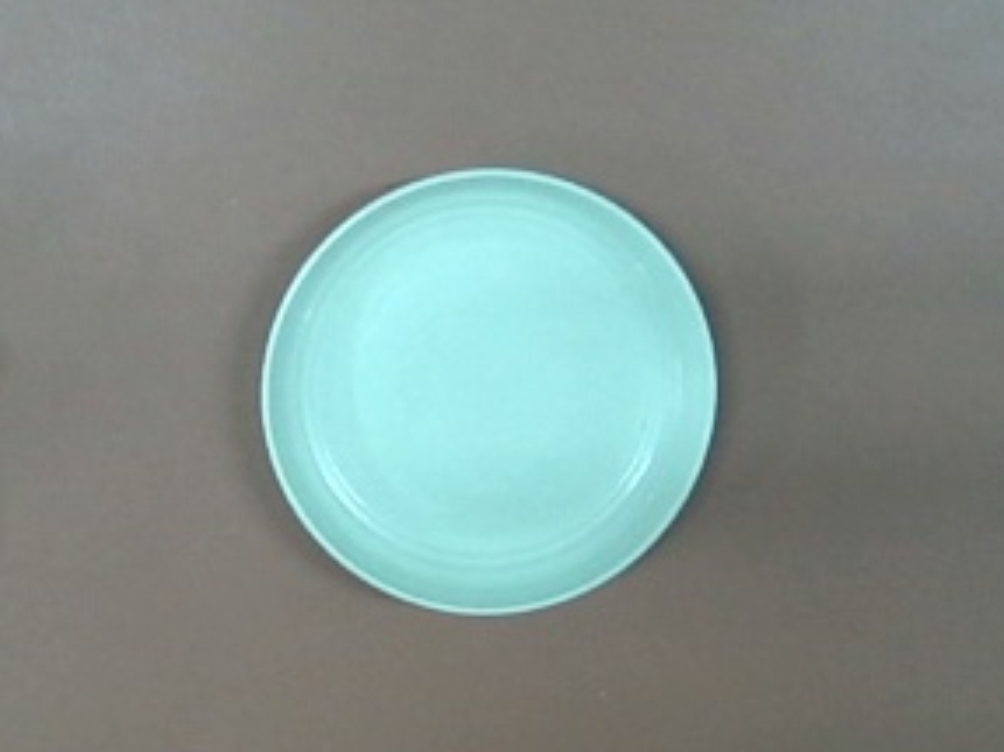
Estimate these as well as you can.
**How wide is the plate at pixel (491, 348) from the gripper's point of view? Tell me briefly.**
Somewhere near 19.9cm.

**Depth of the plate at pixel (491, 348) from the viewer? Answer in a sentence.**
It's roughly 61.2cm from the lens.

